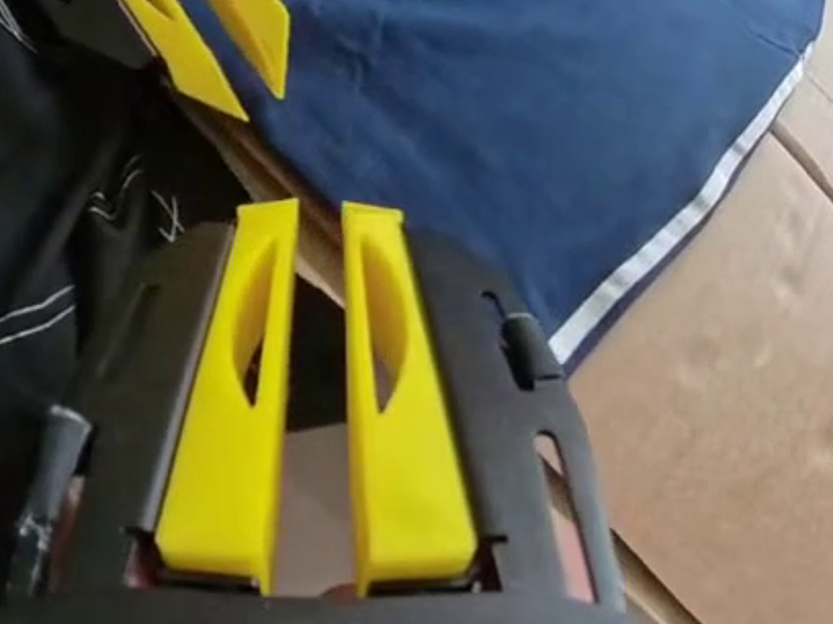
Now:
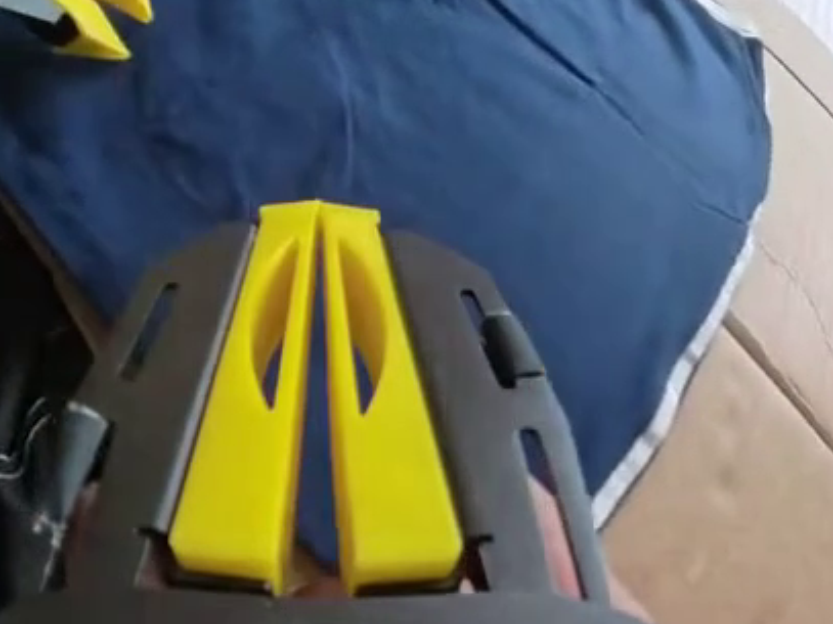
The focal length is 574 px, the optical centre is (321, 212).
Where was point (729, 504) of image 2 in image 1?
[792, 300]
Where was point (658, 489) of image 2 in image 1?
[718, 269]
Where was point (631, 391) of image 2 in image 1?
[678, 163]
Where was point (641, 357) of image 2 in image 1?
[688, 138]
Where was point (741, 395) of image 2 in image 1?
[803, 208]
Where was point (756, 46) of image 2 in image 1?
out of view
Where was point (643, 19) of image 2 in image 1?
out of view
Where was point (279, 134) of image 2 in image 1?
out of view
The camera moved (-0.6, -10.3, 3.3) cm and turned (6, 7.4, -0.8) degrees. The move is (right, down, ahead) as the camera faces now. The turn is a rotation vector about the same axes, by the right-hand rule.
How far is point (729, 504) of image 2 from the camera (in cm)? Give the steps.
In image 1: (792, 300)
Lens distortion: too large to triangulate
Estimated depth ≈ 30.6 cm
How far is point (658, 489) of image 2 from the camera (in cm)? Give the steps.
In image 1: (718, 269)
Lens distortion: too large to triangulate
Estimated depth ≈ 30.2 cm
